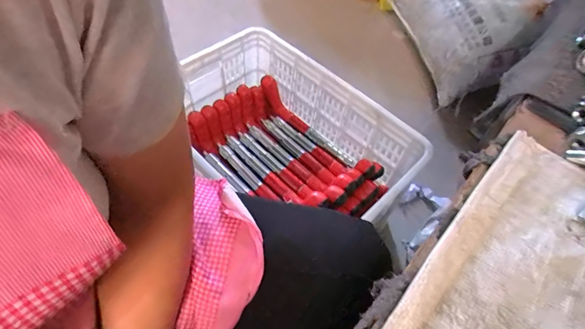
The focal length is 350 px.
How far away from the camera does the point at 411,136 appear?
684 millimetres

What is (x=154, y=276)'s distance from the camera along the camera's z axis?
0.316 meters

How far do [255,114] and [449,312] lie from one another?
0.748 metres

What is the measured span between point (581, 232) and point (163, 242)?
0.329 metres

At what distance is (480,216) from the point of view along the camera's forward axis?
9.55 inches

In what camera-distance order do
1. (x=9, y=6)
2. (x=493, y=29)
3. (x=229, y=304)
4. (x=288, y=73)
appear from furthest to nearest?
(x=493, y=29) > (x=288, y=73) > (x=229, y=304) > (x=9, y=6)

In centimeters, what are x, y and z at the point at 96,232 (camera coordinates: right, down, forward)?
(-9.8, 3.4, 17.5)

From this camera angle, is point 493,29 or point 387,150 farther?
point 493,29

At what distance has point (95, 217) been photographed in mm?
172

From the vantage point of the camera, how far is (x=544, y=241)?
24.1 cm

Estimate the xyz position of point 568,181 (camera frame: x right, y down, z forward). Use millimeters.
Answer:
(221, 13, 277)

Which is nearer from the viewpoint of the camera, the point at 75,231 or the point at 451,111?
the point at 75,231

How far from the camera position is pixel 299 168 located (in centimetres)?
80.8

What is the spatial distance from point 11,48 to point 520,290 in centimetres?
29.8

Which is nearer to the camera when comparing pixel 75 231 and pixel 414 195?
pixel 75 231

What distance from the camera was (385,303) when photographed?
8.40 inches

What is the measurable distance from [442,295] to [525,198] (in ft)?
0.353

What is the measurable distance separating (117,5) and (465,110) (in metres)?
1.106

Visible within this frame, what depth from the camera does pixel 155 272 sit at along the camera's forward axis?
0.316 metres

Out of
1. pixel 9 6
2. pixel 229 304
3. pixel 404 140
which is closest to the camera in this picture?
pixel 9 6

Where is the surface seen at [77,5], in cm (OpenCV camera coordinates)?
(-9.4, -7.0, 15.3)

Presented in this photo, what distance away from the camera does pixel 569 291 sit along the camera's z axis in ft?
0.730

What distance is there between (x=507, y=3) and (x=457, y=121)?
346 mm
